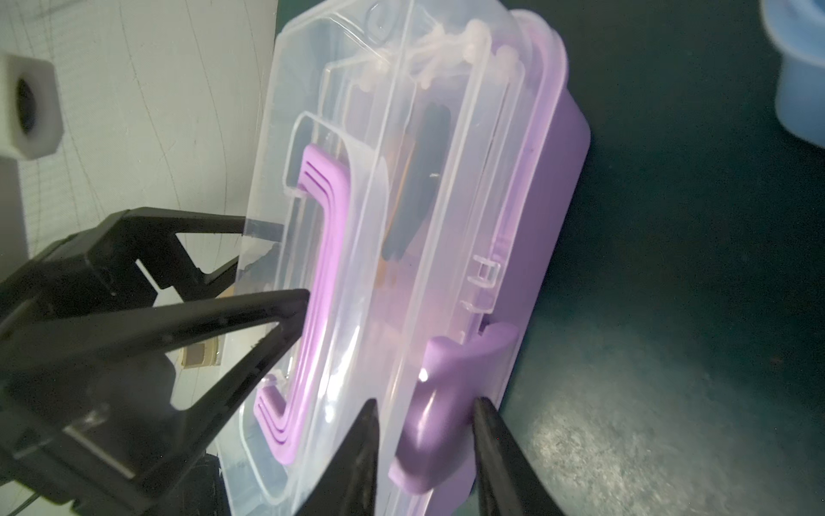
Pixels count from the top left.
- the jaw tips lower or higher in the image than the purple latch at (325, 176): Lower.
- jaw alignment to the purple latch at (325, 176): 37 millimeters to the left; 62 millimeters up.
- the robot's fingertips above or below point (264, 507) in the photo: Above.
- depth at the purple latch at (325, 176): 116 millimeters.
